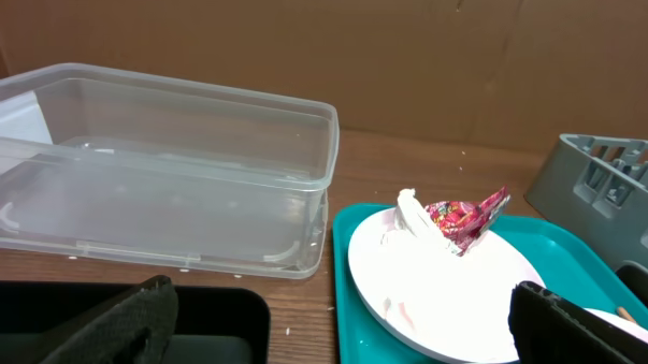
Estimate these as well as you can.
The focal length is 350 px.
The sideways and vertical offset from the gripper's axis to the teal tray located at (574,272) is 255 mm to the right and 197 mm down.
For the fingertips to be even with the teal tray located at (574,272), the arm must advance 225 mm.
